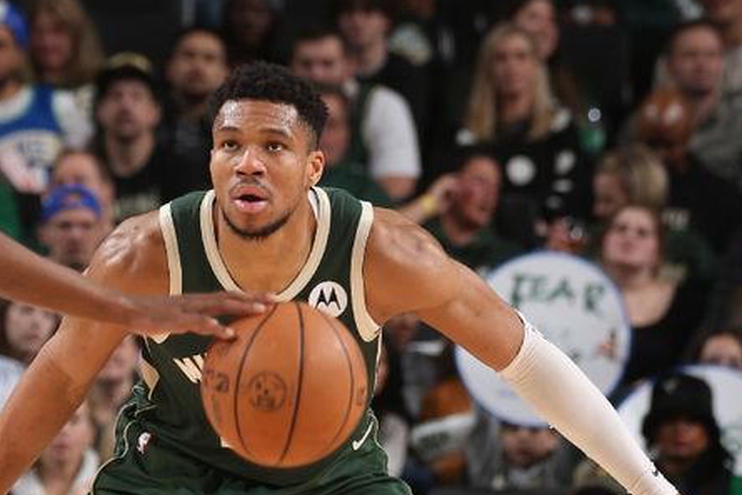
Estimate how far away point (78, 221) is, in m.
17.409
